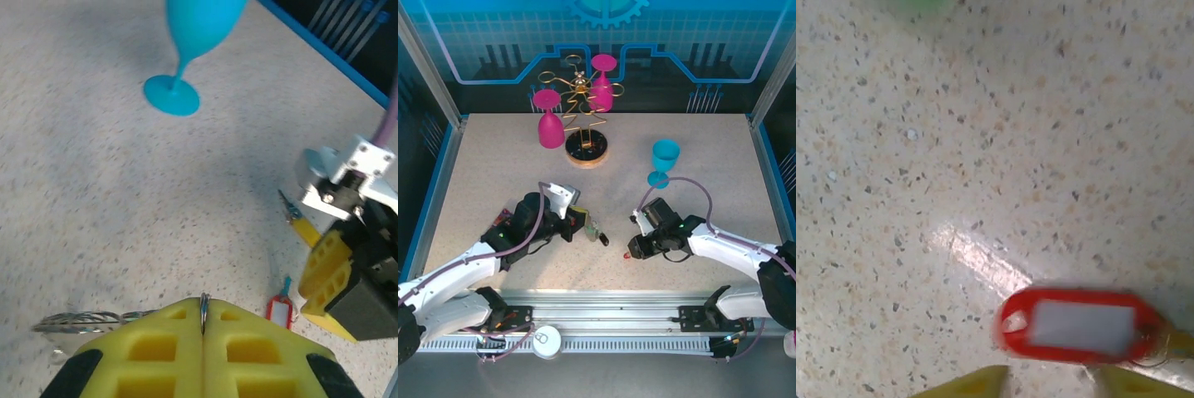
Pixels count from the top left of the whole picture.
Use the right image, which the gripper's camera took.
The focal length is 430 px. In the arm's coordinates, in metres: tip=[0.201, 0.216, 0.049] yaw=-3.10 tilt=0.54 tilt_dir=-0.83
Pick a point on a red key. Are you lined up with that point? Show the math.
Red key: at (1079, 328)
Where the gripper would land: (1094, 342)
Offset right in the picture ≈ -0.005 m
Offset up in the picture ≈ 0.004 m
Picture right, in the arm's axes = (cos(yaw), sin(yaw)) = (cos(-3.10), sin(-3.10)) = (-0.999, -0.042)
Picture up, in the arm's axes = (-sin(yaw), cos(yaw)) = (0.042, -0.999)
Move = offset right × picture right + offset up × picture up = -0.005 × (-0.999, -0.042) + 0.004 × (0.042, -0.999) = (0.005, -0.004) m
New position = tip + move = (0.201, 0.216) + (0.005, -0.004) = (0.206, 0.212) m
Distance to move = √(0.005² + (-0.004)²) = 0.006 m
Lined up (within 0.02 m)? 0.006 < 0.02, so yes
